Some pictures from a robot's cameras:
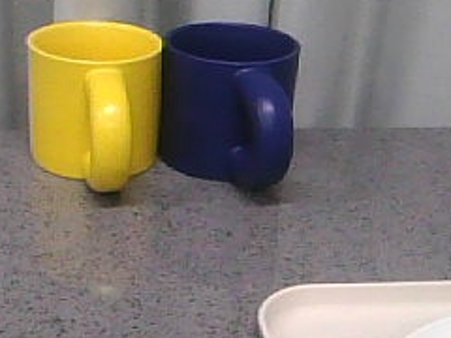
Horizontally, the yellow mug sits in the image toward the left.
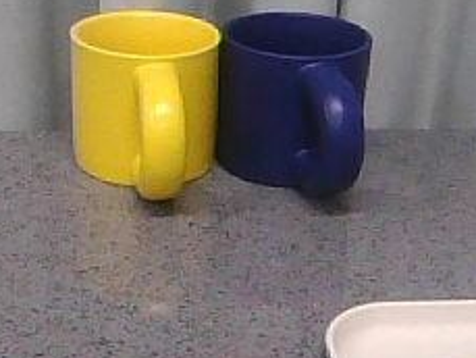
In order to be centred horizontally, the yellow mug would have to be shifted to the right.
